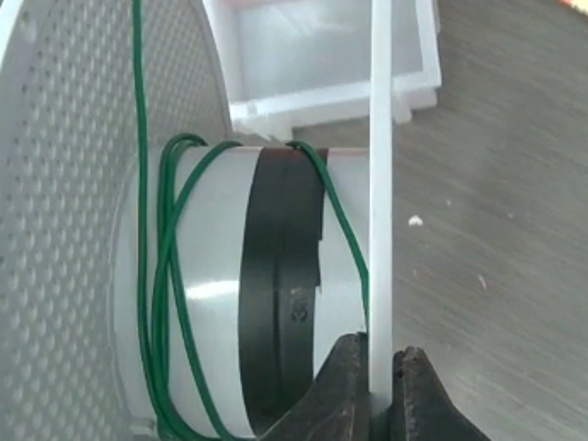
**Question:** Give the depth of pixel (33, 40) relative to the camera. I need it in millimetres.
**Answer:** 139 mm

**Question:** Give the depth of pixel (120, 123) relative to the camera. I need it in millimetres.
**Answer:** 172 mm

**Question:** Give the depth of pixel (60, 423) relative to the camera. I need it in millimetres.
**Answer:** 143 mm

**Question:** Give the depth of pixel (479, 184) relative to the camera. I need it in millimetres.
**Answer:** 520 mm

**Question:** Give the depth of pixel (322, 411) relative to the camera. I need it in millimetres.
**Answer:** 100 mm

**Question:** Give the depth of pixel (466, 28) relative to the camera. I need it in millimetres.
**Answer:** 538 mm

